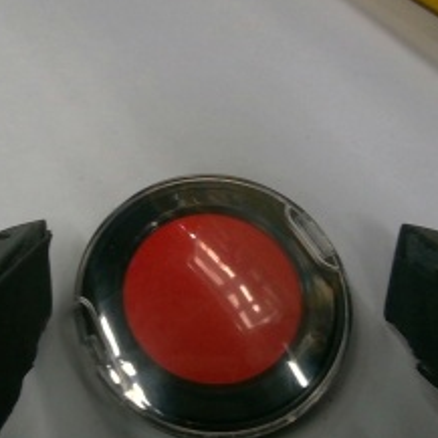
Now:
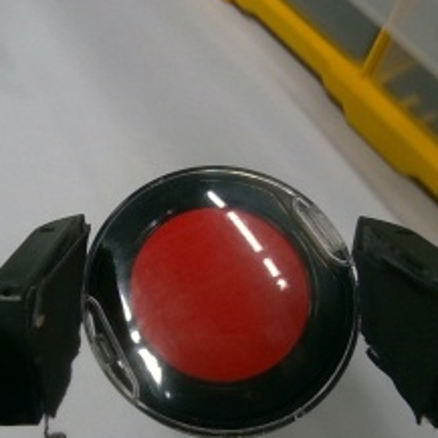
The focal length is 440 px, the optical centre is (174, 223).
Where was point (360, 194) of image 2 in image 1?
[391, 54]
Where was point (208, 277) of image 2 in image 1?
moved
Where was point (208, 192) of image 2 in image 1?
moved
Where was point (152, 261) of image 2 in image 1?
moved
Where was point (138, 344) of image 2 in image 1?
moved
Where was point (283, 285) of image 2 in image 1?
moved
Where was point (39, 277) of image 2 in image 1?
on the gripper
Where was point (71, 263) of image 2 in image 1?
on the gripper
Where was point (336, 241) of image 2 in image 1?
on the gripper
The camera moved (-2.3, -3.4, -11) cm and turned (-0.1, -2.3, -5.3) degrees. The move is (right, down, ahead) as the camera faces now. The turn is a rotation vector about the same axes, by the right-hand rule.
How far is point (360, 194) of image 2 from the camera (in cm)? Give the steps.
Match in image 1: (391, 54)
Lens distortion: small
With the camera's turn undone = (391, 54) rotated by (0.1, 2.3, 5.3) degrees = (429, 71)
Disparity in y = 71 - 194 = -123 px
Pixels from centre = 71 - 223 = -152 px
Depth = (focal length * move down - pixels from centre * move ahead) / disparity = (440 * (-3.4) - (-152) * (-11)) / (-123) = (-1496 - 1672) / (-123) = -3168 / (-123) = 25.8 cm
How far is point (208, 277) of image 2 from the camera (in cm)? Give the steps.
Match in image 1: it moved, so can't triangulate
Depth: about 8.1 cm
